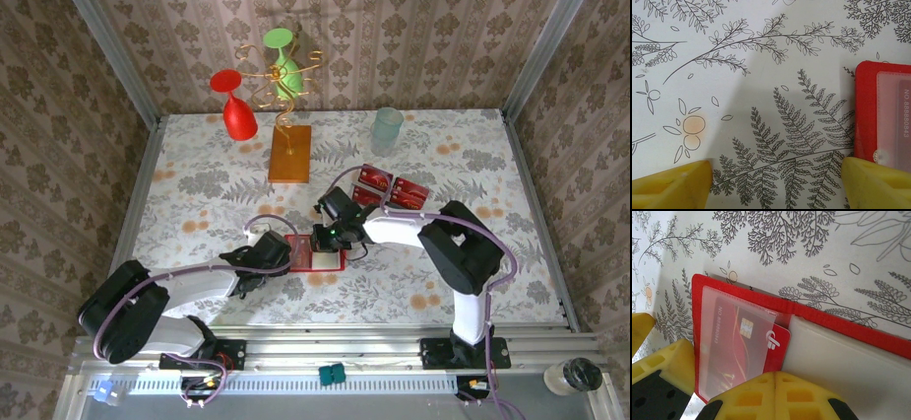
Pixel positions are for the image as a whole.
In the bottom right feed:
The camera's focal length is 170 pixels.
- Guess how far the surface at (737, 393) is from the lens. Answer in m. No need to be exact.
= 0.07
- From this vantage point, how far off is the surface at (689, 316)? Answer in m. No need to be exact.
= 0.15
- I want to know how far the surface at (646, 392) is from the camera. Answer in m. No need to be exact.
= 0.10
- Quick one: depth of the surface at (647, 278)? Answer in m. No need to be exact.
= 0.18
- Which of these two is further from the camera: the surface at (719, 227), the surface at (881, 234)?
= surface at (719, 227)
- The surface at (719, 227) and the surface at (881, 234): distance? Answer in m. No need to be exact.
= 0.09
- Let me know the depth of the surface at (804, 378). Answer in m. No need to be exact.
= 0.09
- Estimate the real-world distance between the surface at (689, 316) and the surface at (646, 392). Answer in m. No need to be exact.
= 0.07
